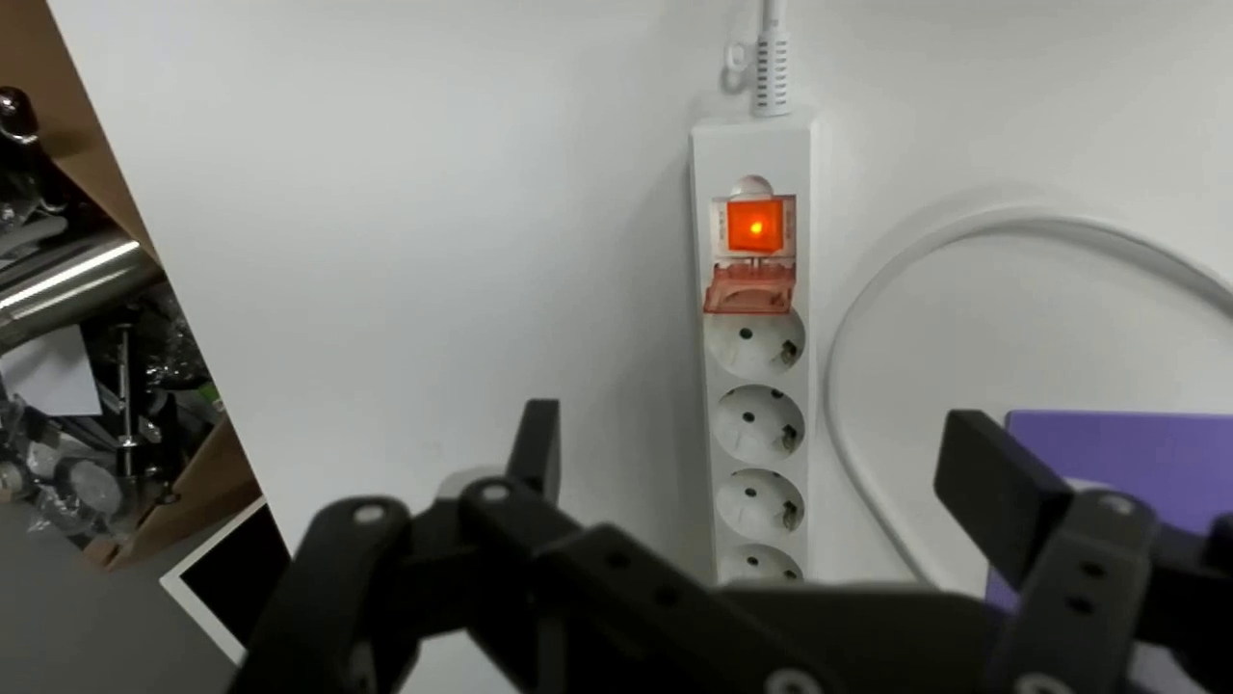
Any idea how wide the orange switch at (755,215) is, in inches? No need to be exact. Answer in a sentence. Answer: My estimate is 1 inch.
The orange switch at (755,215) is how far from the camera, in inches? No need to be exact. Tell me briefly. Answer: 11 inches from the camera.
